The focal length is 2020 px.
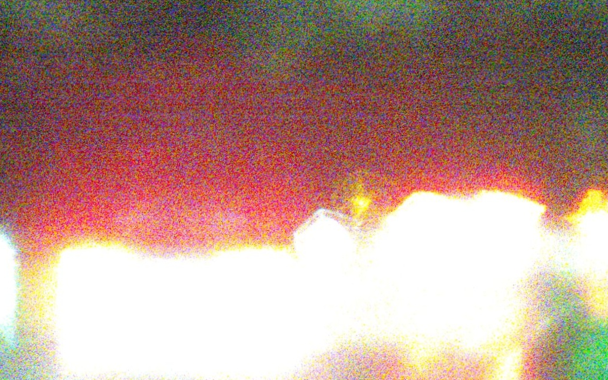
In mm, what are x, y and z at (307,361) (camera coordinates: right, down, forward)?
(26, 1190, 14124)

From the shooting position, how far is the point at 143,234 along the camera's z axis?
14303mm

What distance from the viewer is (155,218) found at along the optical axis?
47.5 feet

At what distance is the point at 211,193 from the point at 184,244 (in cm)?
40

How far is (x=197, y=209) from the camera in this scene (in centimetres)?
1429

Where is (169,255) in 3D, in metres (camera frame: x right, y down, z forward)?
(-0.94, 0.46, 14.12)

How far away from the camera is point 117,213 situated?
14.3 m

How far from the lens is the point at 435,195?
110 ft

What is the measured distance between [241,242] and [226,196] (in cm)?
34

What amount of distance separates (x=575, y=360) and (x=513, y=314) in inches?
512

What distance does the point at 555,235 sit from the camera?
3577 cm

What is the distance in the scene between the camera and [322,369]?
1415 cm

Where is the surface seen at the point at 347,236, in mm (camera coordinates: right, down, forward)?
(856, 923, 40233)

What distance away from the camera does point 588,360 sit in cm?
1954

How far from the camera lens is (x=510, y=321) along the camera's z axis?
33.3 metres
